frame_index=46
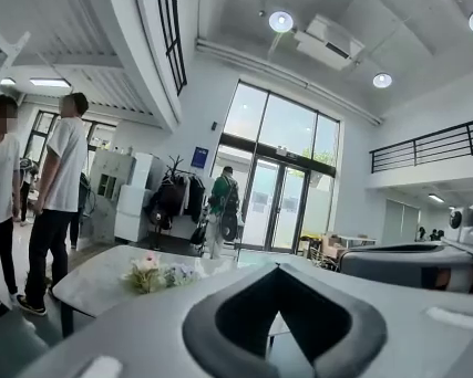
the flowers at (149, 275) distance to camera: 0.59 metres
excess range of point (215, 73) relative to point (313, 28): 1.34 metres
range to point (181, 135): 3.69 metres
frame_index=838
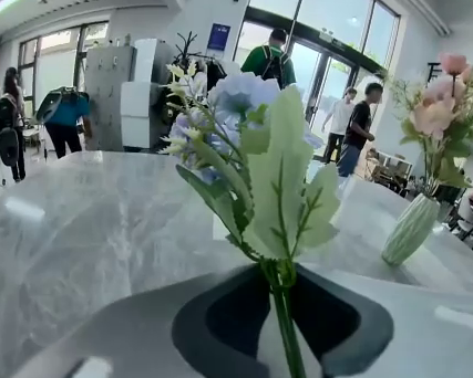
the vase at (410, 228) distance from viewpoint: 0.16 metres
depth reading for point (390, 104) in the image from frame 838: 2.53 metres
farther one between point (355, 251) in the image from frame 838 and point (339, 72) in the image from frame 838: point (339, 72) in the image from frame 838
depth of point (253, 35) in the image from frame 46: 3.74 metres
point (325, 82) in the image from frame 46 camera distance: 4.01 metres
